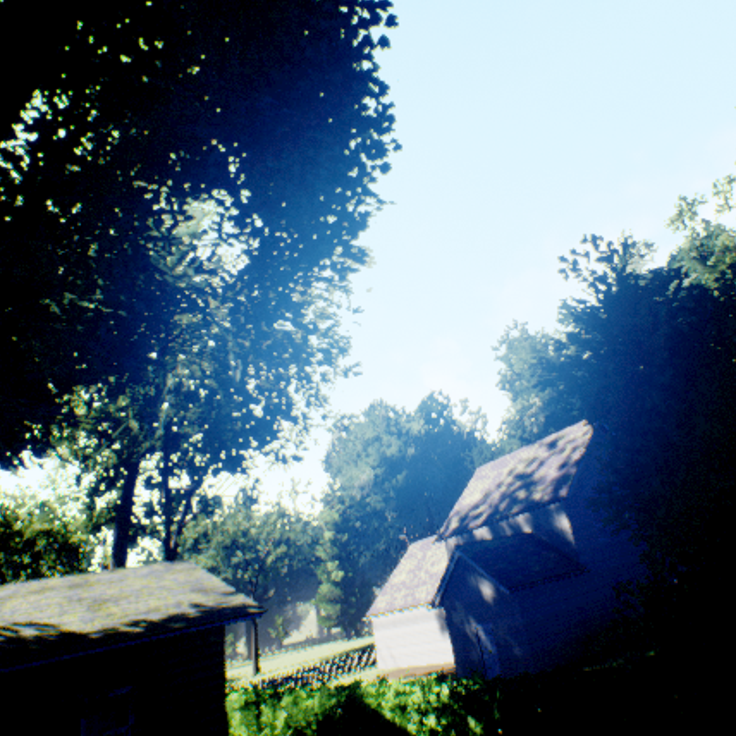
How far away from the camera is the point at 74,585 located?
17773mm

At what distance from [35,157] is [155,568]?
1290 centimetres

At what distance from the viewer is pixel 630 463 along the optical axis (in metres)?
9.20

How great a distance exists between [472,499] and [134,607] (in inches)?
1015

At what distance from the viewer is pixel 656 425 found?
8.29 meters

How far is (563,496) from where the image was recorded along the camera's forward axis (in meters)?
28.7

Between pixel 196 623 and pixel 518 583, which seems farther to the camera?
pixel 518 583

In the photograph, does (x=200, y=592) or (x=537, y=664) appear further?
(x=537, y=664)

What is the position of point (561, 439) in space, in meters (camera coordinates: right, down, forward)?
(12.29, 4.48, 34.24)

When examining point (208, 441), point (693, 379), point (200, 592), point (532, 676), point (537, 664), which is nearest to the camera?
point (693, 379)

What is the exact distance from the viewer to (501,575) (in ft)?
83.9

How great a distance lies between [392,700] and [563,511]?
1582 centimetres

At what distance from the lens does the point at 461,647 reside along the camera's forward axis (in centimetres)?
2777

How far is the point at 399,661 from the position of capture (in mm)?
39921

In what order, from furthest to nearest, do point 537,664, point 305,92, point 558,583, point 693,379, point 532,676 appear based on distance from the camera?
point 558,583 → point 537,664 → point 532,676 → point 305,92 → point 693,379

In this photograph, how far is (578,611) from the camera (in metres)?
26.5

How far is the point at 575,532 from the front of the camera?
93.8 ft

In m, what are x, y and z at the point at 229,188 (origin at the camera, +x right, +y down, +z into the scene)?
(-3.33, -4.42, 13.52)

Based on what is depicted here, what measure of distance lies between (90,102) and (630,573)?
31.5 m

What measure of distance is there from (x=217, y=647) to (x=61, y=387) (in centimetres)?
834

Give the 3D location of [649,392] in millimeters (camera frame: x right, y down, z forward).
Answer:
(4727, 425, 8848)

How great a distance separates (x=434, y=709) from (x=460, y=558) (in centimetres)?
1378

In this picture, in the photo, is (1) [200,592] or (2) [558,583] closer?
(1) [200,592]
